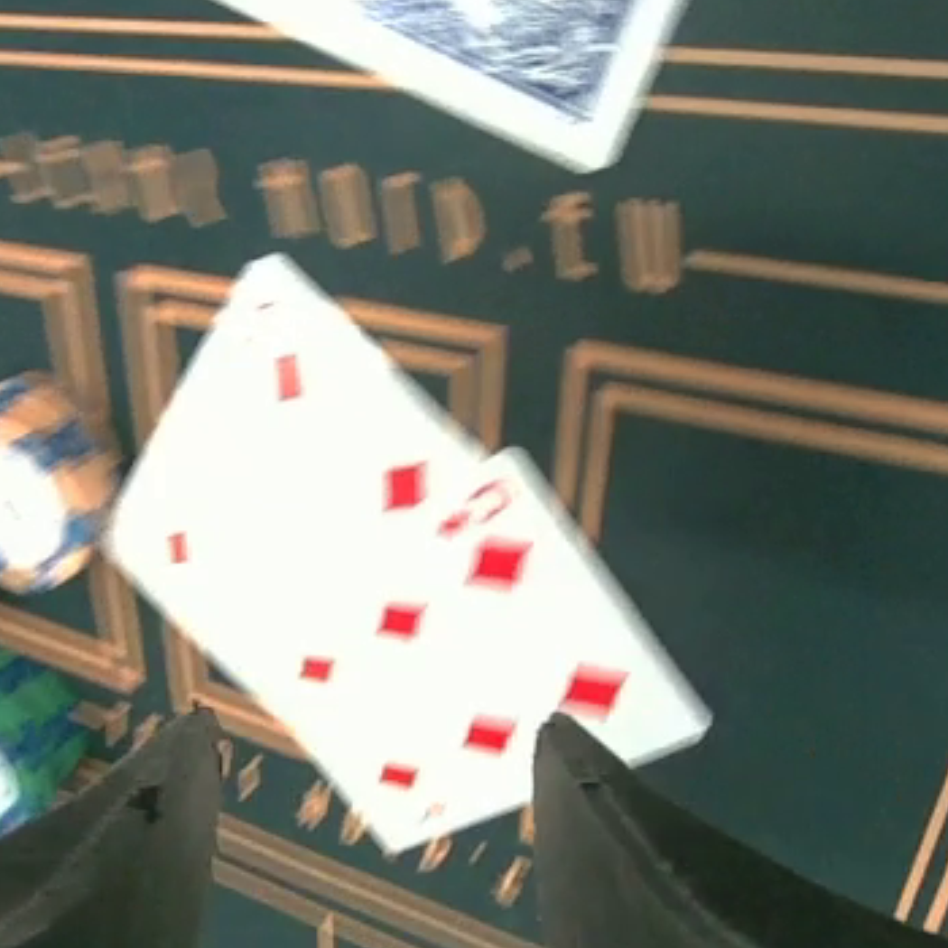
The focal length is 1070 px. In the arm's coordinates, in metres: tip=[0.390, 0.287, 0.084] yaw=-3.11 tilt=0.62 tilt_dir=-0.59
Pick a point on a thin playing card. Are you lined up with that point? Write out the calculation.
Thin playing card: pixel (529, 36)
Where the gripper would land if lowered straight down: (537, 565)
Error right in the picture ≈ -0.007 m
Error up in the picture ≈ 0.085 m
Picture right, in the arm's axes = (cos(yaw), sin(yaw)) = (cos(-3.11), sin(-3.11)) = (-1.000, -0.032)
Picture up, in the arm's axes = (-sin(yaw), cos(yaw)) = (0.032, -1.000)
Move = error right × picture right + error up × picture up = -0.007 × (-1.000, -0.032) + 0.085 × (0.032, -1.000) = (0.010, -0.085) m
New position = tip + move = (0.390, 0.287) + (0.010, -0.085) = (0.400, 0.202) m
Distance to move = √(0.010² + (-0.085)²) = 0.086 m
Lined up (within 0.02 m)? 0.086 ≥ 0.02, so no
